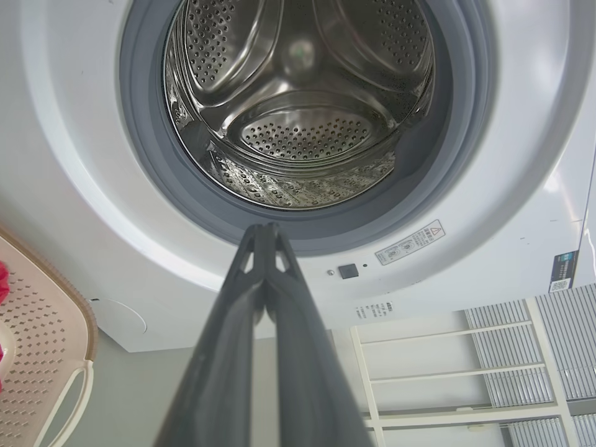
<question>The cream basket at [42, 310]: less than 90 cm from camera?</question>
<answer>Yes.</answer>
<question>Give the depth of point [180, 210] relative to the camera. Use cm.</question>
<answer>36.4 cm.</answer>
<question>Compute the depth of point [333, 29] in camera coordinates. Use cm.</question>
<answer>55.9 cm.</answer>
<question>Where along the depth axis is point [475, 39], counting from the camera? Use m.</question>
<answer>0.245 m.</answer>
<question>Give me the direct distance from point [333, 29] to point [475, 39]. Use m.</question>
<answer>0.386 m.</answer>
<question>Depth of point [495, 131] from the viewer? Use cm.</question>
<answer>28.9 cm.</answer>
